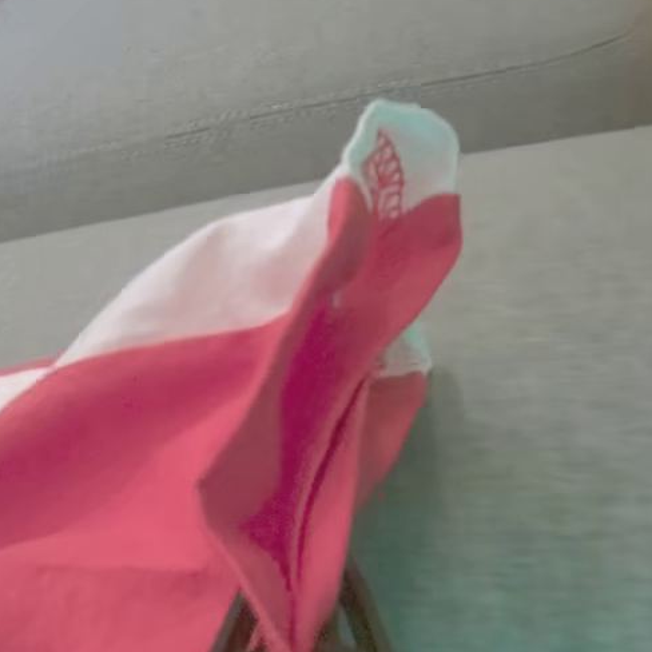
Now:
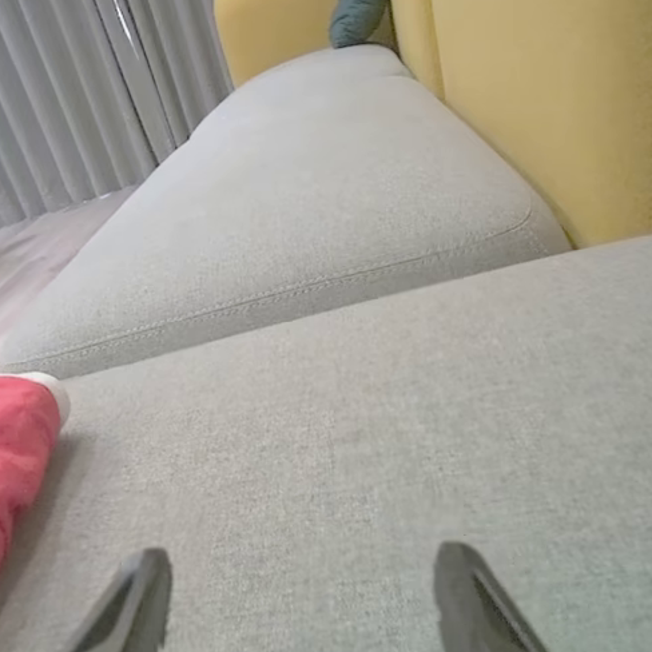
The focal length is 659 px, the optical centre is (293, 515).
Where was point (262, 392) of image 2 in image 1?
hidden
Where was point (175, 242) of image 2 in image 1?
[118, 14]
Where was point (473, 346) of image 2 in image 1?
[597, 367]
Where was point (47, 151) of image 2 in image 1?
out of view
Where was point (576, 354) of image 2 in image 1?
out of view
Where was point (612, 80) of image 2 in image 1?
out of view
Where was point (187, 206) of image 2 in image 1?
out of view
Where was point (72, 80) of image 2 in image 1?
out of view
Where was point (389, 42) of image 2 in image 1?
out of view
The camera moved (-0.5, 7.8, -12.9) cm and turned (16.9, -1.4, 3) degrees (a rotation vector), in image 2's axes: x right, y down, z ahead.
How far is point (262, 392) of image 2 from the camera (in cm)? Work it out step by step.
Match in image 1: hidden, so can't triangulate
Depth ≈ 29.9 cm
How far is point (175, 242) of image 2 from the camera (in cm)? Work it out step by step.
Match in image 1: (118, 14)
Lens distortion: too large to triangulate
Depth ≈ 65.4 cm
